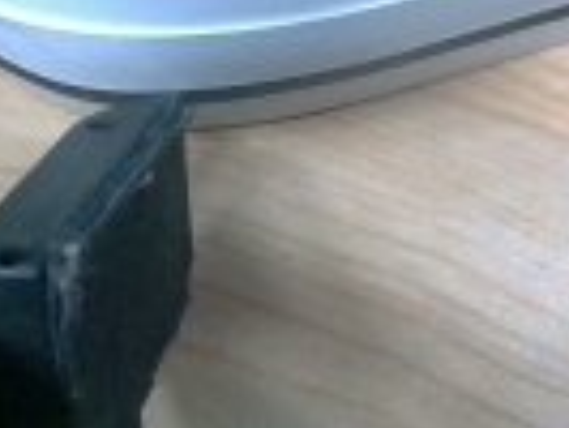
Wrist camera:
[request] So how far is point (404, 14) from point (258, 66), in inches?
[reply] 0.8in.
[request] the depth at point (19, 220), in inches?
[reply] 3.1in.
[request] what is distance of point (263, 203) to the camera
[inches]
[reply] 5.7in.
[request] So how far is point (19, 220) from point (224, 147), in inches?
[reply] 2.8in.
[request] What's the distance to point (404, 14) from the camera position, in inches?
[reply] 4.7in.
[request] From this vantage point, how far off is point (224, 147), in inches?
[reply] 5.8in.
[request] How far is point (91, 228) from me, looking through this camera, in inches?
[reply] 3.0in.
